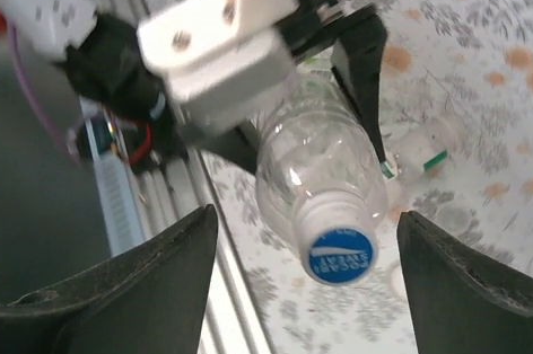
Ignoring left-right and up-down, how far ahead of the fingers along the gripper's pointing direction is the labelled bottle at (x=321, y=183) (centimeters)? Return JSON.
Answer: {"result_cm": 2.9}
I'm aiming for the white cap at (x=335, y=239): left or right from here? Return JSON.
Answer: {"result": "right"}
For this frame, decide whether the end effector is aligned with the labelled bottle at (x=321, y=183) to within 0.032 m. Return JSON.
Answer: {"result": true}
